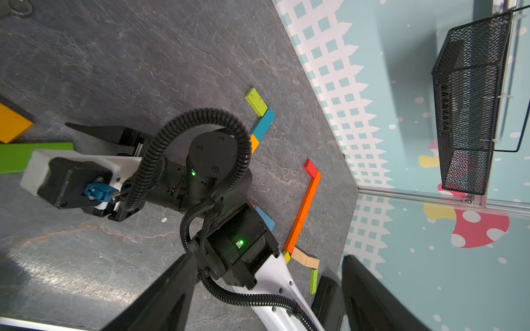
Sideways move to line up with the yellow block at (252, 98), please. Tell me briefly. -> Should be 0.033 metres to the left.
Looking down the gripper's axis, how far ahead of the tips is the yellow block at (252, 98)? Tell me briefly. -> 0.389 metres ahead.
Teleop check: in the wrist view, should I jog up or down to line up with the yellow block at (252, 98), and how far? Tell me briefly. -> About 0.014 metres up.
